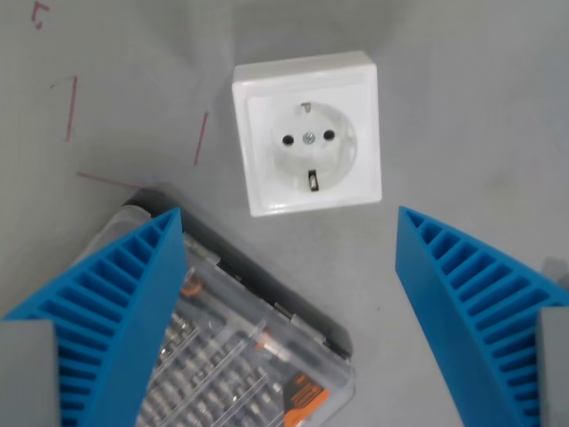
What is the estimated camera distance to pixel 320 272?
12.39 inches

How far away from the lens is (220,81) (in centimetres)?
27.1

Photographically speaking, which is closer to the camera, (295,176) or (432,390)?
(295,176)

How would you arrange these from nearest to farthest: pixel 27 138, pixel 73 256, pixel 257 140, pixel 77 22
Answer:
1. pixel 257 140
2. pixel 77 22
3. pixel 27 138
4. pixel 73 256

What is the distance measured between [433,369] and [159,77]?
0.788 feet

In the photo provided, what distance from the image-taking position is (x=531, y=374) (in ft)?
0.306

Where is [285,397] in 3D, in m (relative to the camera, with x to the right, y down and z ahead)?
(0.001, 0.109, 0.319)

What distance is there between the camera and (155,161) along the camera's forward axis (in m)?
0.287

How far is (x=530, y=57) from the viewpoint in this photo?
0.269 m

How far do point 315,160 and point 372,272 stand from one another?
3.67 inches

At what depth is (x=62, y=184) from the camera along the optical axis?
29.0 cm

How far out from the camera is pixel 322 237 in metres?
0.306

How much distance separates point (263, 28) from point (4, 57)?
12.6cm

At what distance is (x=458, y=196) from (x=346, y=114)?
10.3 cm

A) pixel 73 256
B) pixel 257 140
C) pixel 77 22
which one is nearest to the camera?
pixel 257 140

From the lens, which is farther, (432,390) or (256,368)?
(432,390)

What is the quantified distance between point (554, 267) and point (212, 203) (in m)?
0.202

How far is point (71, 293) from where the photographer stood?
0.351ft

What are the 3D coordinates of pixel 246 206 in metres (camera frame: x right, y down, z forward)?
(-0.021, -0.004, 0.298)

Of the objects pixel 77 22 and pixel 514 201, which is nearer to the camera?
pixel 77 22

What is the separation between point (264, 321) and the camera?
0.306m

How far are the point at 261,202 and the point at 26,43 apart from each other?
0.138m

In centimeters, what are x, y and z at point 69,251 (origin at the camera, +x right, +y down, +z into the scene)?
(-12.1, 2.1, 30.5)
